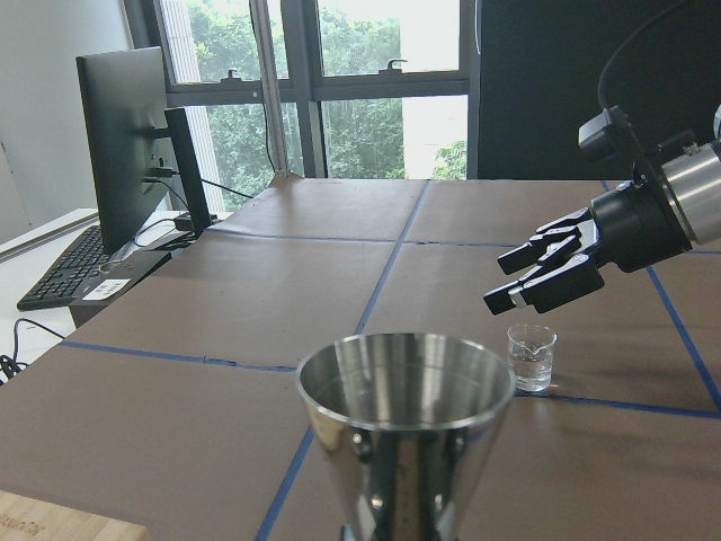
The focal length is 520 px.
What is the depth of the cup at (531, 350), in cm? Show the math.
Real span ≈ 7.2 cm
Edge pixels: (528, 390), (533, 325)
Apparent span = √((533 - 528)² + (390 - 325)²) = 65 px
Depth = focal length · real span / apparent span = 520 · 7.2 / 65 = 57.6 cm
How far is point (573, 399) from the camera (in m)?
0.55
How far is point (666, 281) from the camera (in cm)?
76.0
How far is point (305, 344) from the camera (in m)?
0.68
